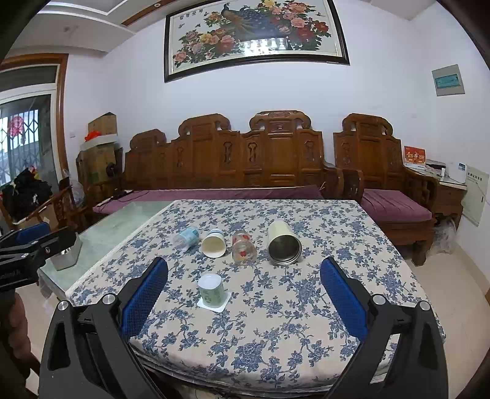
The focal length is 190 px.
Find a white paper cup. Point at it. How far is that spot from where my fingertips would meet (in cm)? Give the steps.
Where the fingertips would meet: at (245, 259), depth ≈ 12.9 cm
White paper cup: at (213, 245), depth ≈ 52.9 cm
Forward = object depth - fingertip depth = 52.9 - 12.9 = 40.0 cm
Right of the fingertips ≈ -8.9 cm
Down from the fingertips ≈ 7.5 cm
Total distance = √(forward² + right² + down²) = √(40.0² + (-8.9)² + 7.5²) = 41.7 cm
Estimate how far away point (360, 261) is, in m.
0.440
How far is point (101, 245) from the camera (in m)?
0.610
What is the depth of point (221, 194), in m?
1.465
